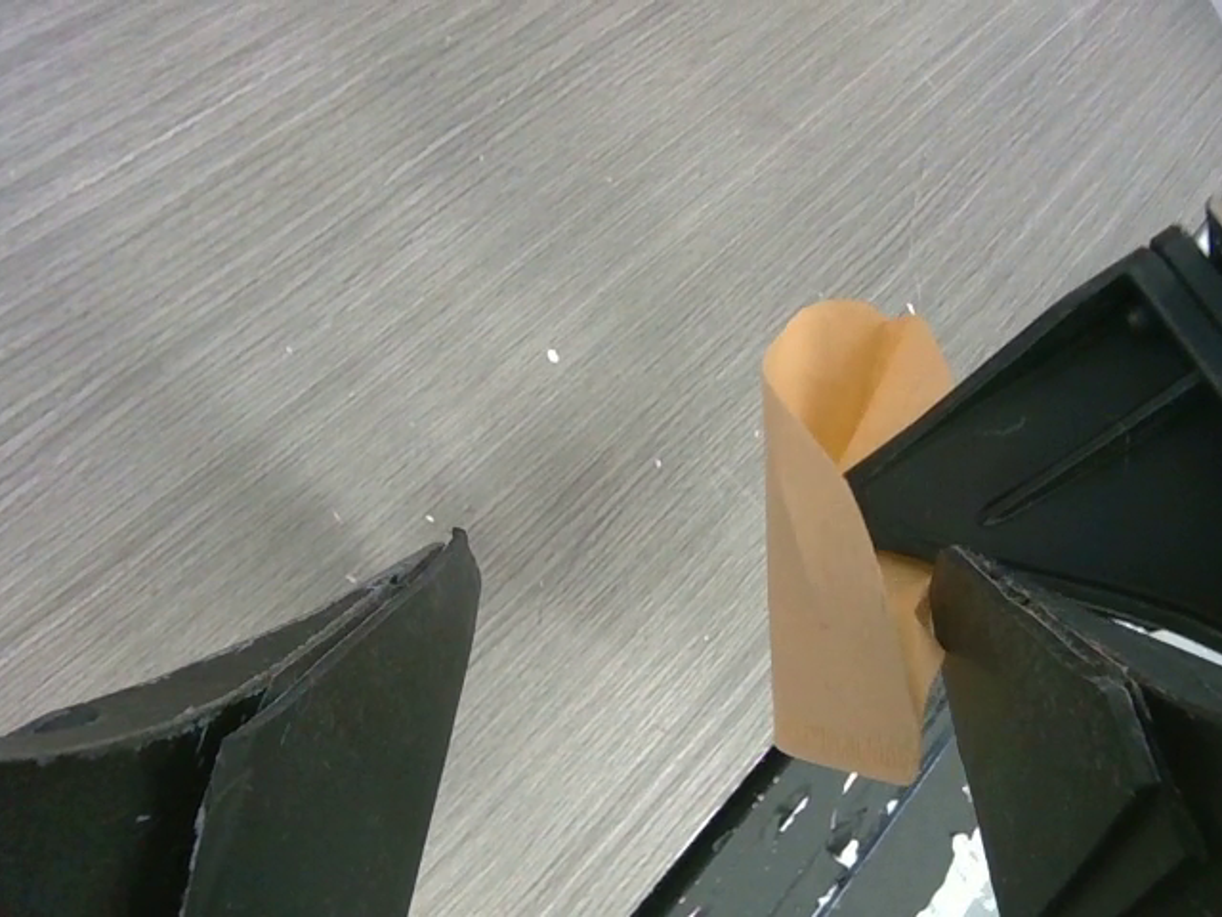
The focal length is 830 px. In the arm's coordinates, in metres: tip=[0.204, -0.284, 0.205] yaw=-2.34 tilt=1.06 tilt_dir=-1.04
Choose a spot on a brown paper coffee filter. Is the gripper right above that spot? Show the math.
Brown paper coffee filter: at (858, 373)
Spot straight below the gripper: (505, 565)
Error right in the image ≈ 0.039 m
Error up in the image ≈ 0.040 m
Image right, in the arm's axes = (cos(yaw), sin(yaw)) = (cos(-2.34), sin(-2.34)) = (-0.696, -0.718)
Image up, in the arm's axes = (-sin(yaw), cos(yaw)) = (0.718, -0.696)
Move = error right * image right + error up * image up = 0.039 * (-0.696, -0.718) + 0.040 * (0.718, -0.696) = (0.002, -0.056) m
Goal = tip + move = (0.204, -0.284) + (0.002, -0.056) = (0.206, -0.340) m
Length of the move = sqrt(0.002^2 + (-0.056)^2) = 0.056 m
Lined up (within 0.02 m)? 0.056 >= 0.02, so no
